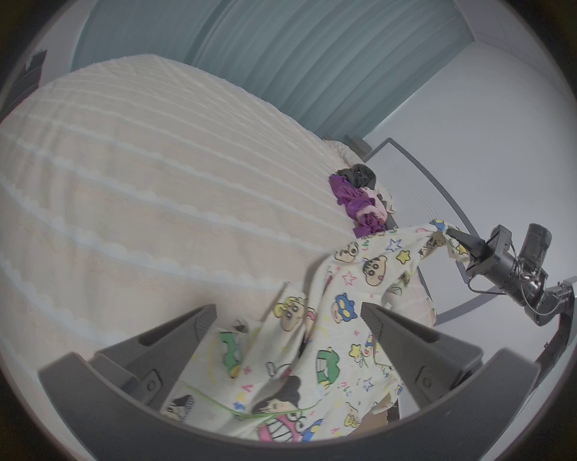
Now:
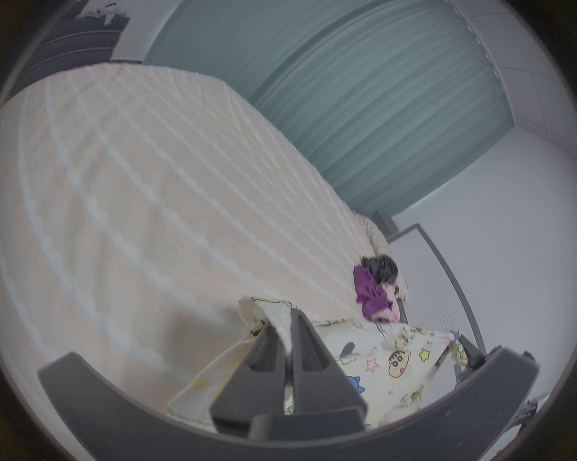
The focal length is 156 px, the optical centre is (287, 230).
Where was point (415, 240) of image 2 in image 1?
[390, 153]
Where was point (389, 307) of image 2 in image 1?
[372, 204]
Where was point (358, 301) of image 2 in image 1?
[339, 203]
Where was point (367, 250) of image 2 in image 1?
[341, 166]
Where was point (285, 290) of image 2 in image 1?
[252, 184]
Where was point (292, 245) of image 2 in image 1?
[253, 154]
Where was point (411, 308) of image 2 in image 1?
[400, 216]
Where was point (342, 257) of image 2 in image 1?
[313, 168]
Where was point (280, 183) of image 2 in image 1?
[231, 113]
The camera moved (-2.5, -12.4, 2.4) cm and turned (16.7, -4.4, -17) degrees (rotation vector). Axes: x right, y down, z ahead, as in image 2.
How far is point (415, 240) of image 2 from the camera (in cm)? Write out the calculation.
In image 1: (390, 153)
Lens distortion: too large to triangulate
Depth ~ 114.7 cm
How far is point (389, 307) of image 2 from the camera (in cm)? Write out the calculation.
In image 1: (372, 204)
Lens distortion: too large to triangulate
Depth ~ 46.6 cm
